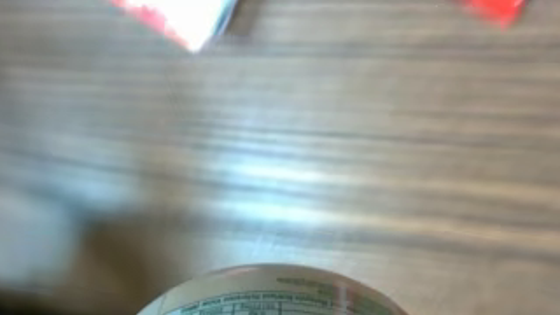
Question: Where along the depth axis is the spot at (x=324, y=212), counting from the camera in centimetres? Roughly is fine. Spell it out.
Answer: thirty-one centimetres

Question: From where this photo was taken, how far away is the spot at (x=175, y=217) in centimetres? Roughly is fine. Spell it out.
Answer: thirty-four centimetres

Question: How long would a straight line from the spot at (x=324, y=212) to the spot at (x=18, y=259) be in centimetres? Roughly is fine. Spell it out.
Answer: twenty-four centimetres

